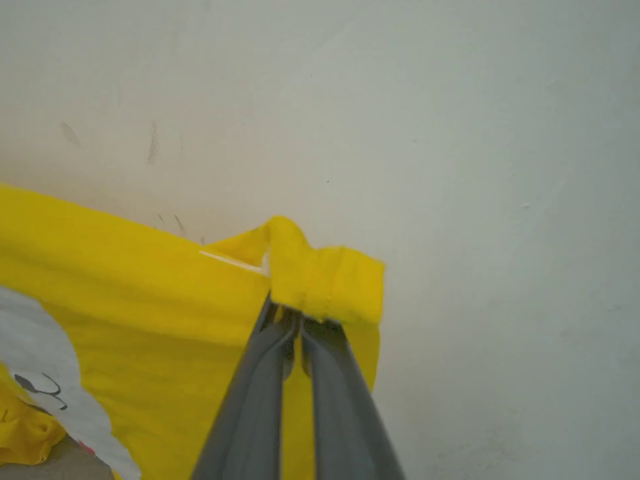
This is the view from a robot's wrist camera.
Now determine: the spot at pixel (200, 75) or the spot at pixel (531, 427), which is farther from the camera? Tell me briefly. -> The spot at pixel (531, 427), by depth.
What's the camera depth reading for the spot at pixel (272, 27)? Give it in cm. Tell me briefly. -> 19.6 cm, roughly.
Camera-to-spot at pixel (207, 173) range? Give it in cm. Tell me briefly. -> It's about 23.6 cm away.
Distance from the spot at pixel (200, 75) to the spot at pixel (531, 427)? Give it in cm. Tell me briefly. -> Somewhere around 35.0 cm.
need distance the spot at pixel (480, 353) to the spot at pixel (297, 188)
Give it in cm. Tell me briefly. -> It's about 17.7 cm.
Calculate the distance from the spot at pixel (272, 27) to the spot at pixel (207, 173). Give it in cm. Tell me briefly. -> Approximately 10.0 cm.
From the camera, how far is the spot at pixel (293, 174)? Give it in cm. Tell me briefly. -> The spot at pixel (293, 174) sits about 22.3 cm away.
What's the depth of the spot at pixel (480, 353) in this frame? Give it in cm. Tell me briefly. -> It's about 23.9 cm away.
